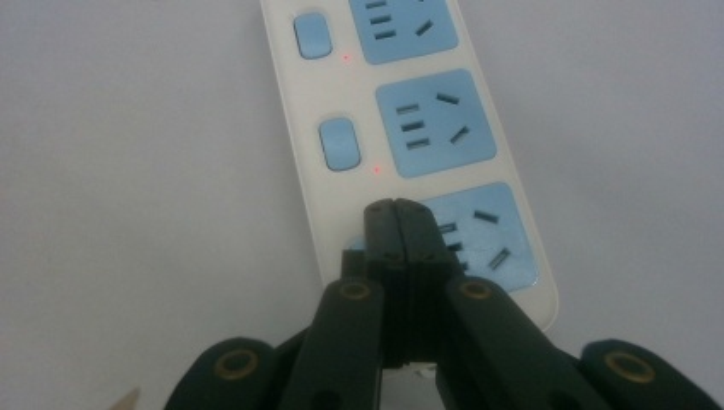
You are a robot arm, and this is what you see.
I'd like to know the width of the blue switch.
1.1 centimeters
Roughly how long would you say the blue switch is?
1.8 centimeters
